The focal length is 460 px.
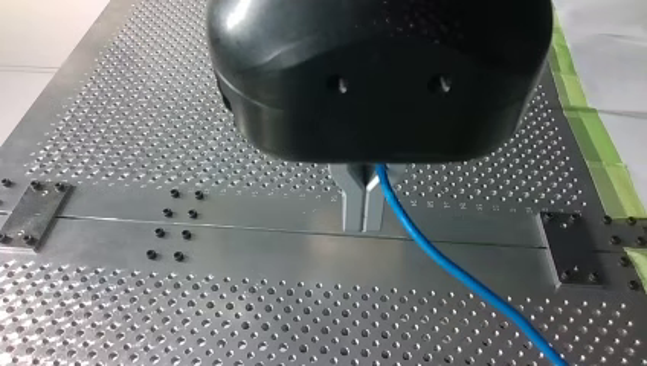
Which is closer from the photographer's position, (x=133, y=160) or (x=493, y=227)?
(x=493, y=227)

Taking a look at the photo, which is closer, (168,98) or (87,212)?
(87,212)

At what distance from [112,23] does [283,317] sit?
660mm

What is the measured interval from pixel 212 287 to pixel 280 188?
0.154 meters

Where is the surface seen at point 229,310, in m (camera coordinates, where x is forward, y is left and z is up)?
(0.475, 0.101, -0.116)

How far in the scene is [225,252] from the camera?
1.708 feet

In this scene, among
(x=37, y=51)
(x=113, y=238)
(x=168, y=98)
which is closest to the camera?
(x=113, y=238)

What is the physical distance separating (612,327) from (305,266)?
0.321 metres

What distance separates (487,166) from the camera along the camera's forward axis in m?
0.618

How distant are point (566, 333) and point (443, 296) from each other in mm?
124

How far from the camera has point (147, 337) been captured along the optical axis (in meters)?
0.454

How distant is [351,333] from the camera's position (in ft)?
1.513

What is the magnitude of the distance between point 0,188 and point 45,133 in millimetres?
103

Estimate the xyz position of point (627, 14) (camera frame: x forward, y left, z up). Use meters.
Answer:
(0.908, -0.587, 0.360)

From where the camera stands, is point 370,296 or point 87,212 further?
point 87,212

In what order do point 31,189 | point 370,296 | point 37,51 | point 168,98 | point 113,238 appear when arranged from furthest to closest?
point 37,51 → point 168,98 → point 31,189 → point 113,238 → point 370,296

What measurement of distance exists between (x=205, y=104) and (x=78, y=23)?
1325mm

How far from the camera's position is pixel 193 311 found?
1.553ft

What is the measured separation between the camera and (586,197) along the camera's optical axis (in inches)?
23.02

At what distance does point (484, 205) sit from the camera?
0.574m

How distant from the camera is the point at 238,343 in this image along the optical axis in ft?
1.488

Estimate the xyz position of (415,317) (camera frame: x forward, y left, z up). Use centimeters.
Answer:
(47.4, -8.9, -12.3)

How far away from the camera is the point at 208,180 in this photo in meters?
0.592
